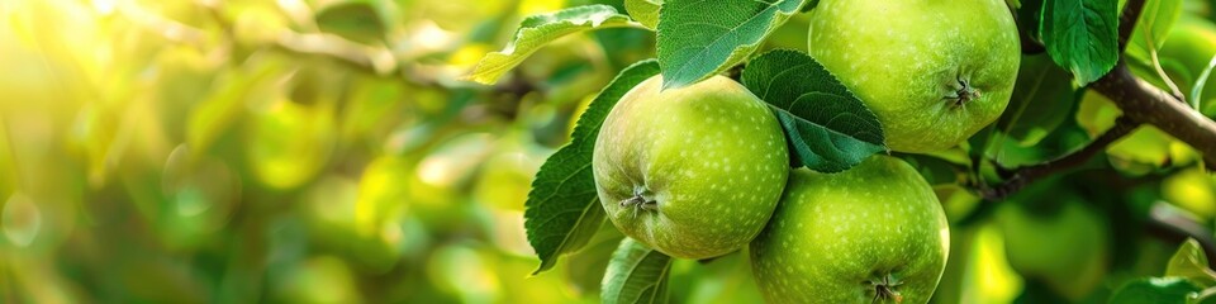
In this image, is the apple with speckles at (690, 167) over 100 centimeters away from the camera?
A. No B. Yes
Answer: A
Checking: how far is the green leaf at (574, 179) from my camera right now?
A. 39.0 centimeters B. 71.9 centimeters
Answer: B
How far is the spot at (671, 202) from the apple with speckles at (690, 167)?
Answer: 1.4 centimeters
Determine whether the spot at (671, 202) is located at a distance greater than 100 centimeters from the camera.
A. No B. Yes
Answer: A
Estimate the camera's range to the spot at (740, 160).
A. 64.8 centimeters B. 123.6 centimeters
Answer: A
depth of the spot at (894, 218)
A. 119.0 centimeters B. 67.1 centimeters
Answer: B
